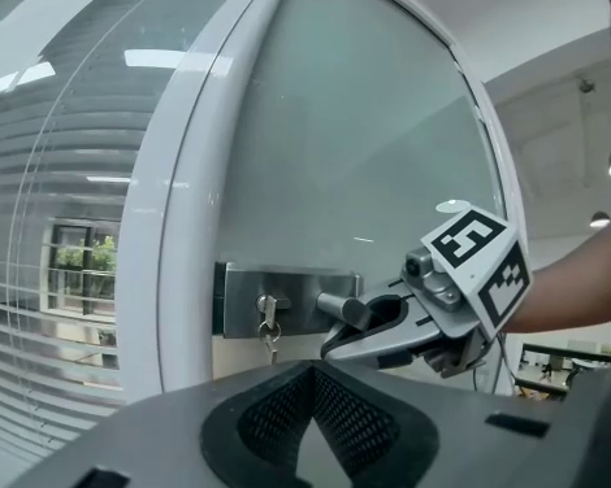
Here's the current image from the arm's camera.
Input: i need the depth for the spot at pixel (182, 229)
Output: 5.1 inches
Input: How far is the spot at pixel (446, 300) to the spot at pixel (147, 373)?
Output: 9.2 inches
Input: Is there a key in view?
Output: yes
